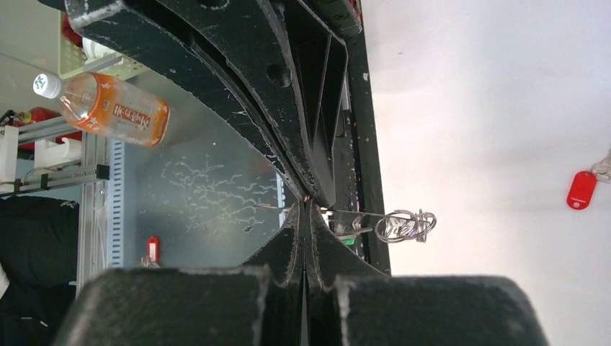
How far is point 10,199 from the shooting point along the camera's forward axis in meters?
0.730

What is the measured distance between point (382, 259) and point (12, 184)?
2.665 ft

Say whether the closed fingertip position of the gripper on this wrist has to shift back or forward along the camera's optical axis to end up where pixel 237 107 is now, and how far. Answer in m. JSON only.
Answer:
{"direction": "back", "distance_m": 0.036}

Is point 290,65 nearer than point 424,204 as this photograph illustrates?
Yes

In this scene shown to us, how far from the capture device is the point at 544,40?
16.17 inches

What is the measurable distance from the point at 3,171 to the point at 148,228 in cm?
40.1

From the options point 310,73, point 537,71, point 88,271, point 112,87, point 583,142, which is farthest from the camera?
point 88,271

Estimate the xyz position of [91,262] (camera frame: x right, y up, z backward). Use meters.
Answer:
(-0.437, -0.180, -0.620)

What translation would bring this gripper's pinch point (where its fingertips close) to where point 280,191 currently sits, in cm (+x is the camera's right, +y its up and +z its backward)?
(-4.3, -1.2, -35.3)

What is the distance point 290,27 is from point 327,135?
0.184ft

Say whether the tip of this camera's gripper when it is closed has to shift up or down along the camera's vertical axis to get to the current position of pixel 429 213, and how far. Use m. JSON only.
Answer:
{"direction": "down", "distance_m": 0.039}

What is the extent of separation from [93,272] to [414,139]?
0.655 metres

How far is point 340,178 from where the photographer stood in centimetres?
47.7

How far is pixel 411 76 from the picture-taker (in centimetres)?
46.2

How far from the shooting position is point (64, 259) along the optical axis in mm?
662

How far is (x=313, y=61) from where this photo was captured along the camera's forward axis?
0.436ft

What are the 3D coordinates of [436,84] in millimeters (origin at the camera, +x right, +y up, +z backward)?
(186, 128, -449)

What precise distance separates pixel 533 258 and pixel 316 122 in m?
0.396

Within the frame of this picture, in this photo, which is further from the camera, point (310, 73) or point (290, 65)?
point (310, 73)

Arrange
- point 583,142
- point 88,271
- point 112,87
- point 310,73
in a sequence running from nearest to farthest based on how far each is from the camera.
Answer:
point 310,73 < point 583,142 < point 112,87 < point 88,271

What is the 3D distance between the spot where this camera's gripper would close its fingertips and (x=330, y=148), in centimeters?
3.3

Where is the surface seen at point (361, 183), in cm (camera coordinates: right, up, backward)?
(8.0, -1.5, -46.9)

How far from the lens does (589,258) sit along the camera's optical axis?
1.205ft

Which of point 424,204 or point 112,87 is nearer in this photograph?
point 424,204

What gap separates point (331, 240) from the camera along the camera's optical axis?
0.317 feet

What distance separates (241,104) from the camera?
0.366ft
